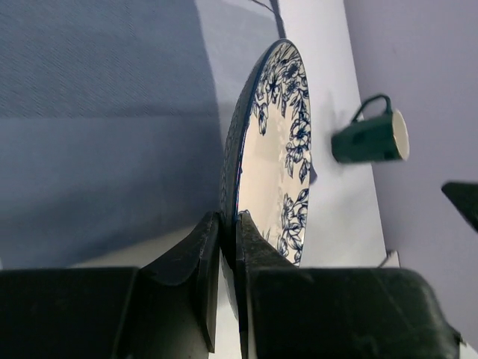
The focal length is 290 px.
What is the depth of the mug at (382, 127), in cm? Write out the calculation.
Physical size ≈ 10.6 cm
Edge pixels: (340, 130), (405, 126)
Apparent size = √((405 - 340)² + (130 - 126)²) = 65 px
Depth = focal length · physical size / apparent size = 290 · 10.6 / 65 = 47.3 cm
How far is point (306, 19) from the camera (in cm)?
50.7
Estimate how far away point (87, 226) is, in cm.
21.2
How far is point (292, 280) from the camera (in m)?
0.033
